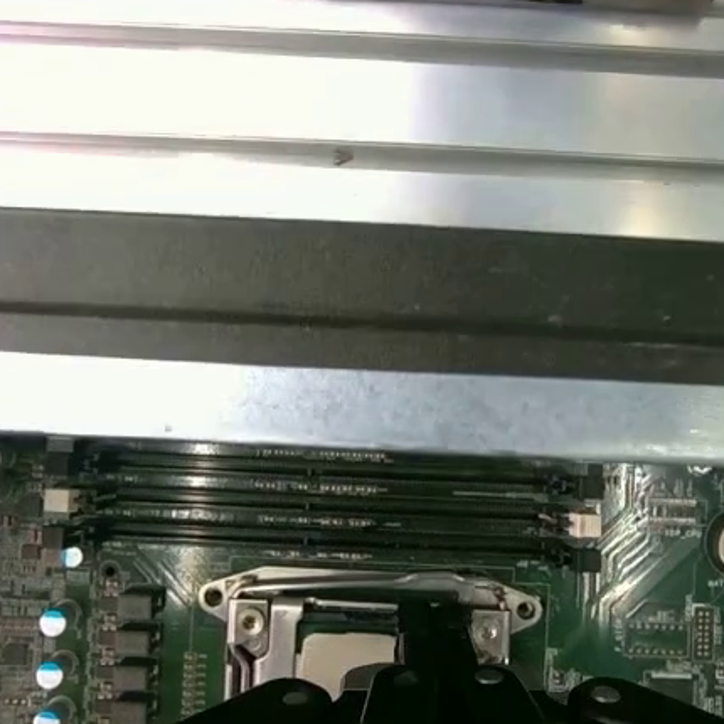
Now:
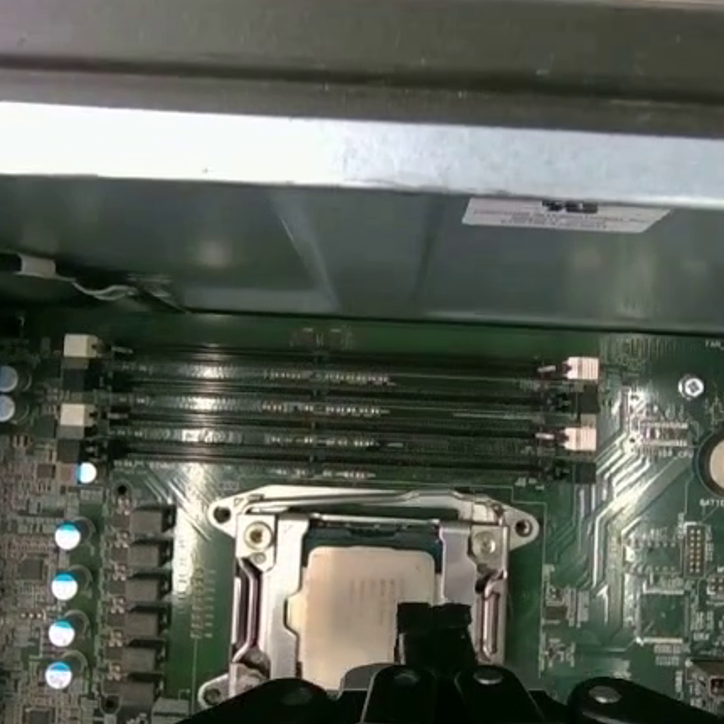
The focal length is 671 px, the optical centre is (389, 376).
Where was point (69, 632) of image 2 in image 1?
[55, 722]
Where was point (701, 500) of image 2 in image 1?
[709, 582]
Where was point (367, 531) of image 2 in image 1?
[364, 614]
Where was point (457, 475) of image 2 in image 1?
[457, 557]
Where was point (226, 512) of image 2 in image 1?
[217, 595]
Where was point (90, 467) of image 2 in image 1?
[76, 551]
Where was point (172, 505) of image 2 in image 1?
[162, 588]
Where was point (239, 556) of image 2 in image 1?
[231, 642]
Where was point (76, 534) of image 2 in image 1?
[62, 620]
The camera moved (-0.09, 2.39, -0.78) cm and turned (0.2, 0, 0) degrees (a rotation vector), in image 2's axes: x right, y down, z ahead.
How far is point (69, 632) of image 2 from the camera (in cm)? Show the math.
Match in image 1: (55, 722)
Lens distortion: small
With the camera's turn undone = (55, 722) rotated by (-0.2, 0, 0) degrees = (54, 725)
Parallax in y = 725 - 632 = 93 px
Pixels from centre = 725 - 376 = 349 px
Depth = (focal length * move down - pixels from centre * move ahead) / parallax = (671 * 2.39 - 349 * (-0.78)) / 93 = (1603.69 - (-272.22)) / 93 = 1875.91 / 93 = 20.2 cm
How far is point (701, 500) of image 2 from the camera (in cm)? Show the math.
Match in image 1: (709, 582)
Lens distortion: small
With the camera's turn undone = (709, 582) rotated by (-0.2, 0, 0) degrees = (709, 585)
Parallax in y = 585 - 500 = 85 px
Pixels from centre = 585 - 376 = 209 px
Depth = (focal length * move down - pixels from centre * move ahead) / parallax = (671 * 2.39 - 209 * (-0.78)) / 85 = (1603.69 - (-163.02)) / 85 = 1766.71 / 85 = 20.8 cm
